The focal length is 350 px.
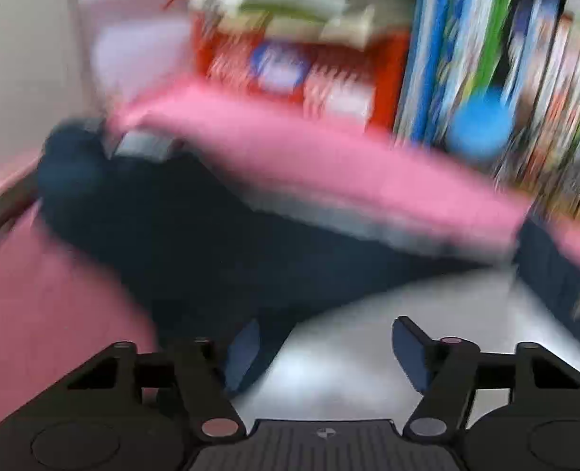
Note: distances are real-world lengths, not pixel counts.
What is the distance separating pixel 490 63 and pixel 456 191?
0.15m

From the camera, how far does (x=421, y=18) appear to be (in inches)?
12.05

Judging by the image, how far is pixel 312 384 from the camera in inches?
7.78

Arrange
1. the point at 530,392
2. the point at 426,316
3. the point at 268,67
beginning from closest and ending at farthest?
the point at 530,392
the point at 426,316
the point at 268,67

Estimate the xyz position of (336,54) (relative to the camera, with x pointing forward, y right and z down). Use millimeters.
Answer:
(388, 52, -218)

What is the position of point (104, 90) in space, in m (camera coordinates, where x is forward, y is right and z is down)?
(0.440, -0.276, -0.209)

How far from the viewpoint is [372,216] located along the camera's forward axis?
317 millimetres

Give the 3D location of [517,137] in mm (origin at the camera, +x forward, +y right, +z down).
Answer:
(317, 242, -108)

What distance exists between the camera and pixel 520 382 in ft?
0.20

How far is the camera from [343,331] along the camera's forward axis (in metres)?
0.23

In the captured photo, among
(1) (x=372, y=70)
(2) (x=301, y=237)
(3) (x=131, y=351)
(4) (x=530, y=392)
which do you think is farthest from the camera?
(1) (x=372, y=70)

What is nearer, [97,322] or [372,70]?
[97,322]

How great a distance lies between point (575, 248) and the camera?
302mm

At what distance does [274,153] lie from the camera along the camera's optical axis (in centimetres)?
42.0

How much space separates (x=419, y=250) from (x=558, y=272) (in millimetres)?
131

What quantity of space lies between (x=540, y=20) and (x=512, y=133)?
13.2cm

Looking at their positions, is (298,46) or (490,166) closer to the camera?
(490,166)

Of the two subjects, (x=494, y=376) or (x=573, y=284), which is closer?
(x=494, y=376)

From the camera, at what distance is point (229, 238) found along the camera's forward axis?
0.958 feet

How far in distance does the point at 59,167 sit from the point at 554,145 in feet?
1.91

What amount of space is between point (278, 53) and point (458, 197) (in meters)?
0.30

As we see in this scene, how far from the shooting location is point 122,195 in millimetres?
335

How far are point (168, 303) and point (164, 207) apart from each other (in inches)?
4.23
